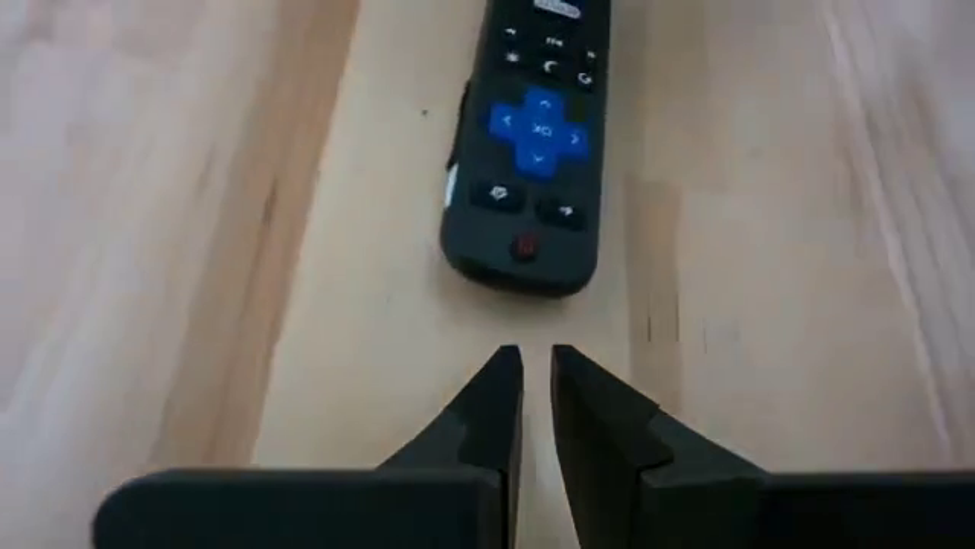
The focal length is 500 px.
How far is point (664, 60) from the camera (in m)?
0.178
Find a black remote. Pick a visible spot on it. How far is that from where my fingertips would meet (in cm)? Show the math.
Where the fingertips would meet: at (537, 367), depth ≈ 11.0 cm
Black remote: at (520, 227), depth ≈ 12.0 cm
Ahead = object depth − fingertip depth = 12.0 − 11.0 = 1.0 cm
Right of the fingertips ≈ -0.3 cm
Down from the fingertips ≈ -3.2 cm
Total distance = √(ahead² + right² + down²) = √(1.0² + (-0.3)² + (-3.2)²) = 3.4 cm
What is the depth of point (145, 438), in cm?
10.6
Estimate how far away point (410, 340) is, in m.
0.123
